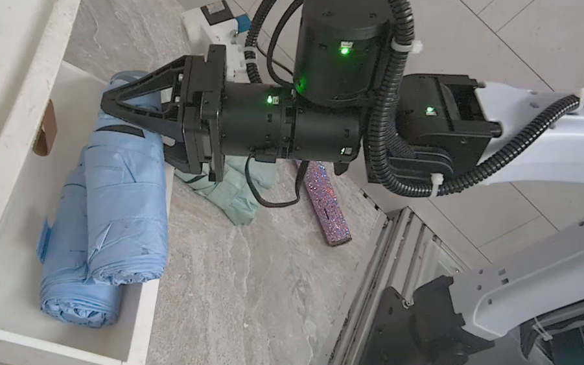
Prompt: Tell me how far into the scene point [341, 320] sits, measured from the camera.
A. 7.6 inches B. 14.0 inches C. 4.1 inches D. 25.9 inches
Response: D

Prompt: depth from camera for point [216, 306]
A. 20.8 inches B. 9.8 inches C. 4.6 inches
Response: A

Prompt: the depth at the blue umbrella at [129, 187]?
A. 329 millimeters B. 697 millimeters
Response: A

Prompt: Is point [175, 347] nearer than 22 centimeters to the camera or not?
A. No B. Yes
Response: A

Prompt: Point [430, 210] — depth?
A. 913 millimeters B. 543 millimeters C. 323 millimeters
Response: A

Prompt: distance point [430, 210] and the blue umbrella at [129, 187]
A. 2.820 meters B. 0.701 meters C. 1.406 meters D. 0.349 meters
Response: B

